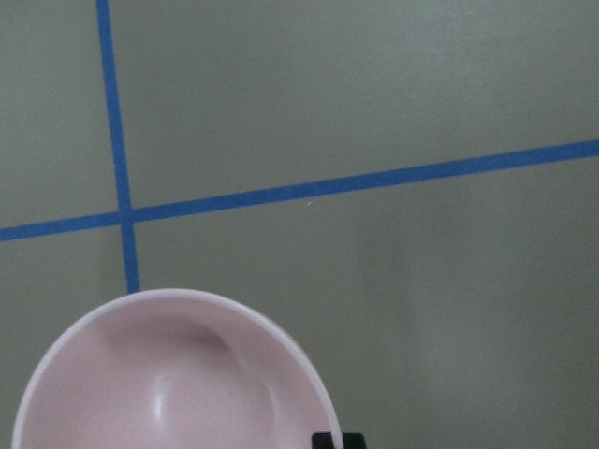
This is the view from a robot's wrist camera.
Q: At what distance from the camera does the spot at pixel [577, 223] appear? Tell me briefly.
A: Depth: 10 inches.
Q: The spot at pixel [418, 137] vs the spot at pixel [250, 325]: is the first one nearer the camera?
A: No
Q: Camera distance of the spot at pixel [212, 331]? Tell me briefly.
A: Roughly 8 inches.
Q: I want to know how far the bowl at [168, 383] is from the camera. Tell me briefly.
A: About 8 inches from the camera.
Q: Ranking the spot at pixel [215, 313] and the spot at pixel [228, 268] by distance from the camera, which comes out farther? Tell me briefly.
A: The spot at pixel [228, 268] is the farther one.
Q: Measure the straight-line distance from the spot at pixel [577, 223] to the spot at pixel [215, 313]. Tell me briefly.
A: Straight line: 8 inches.
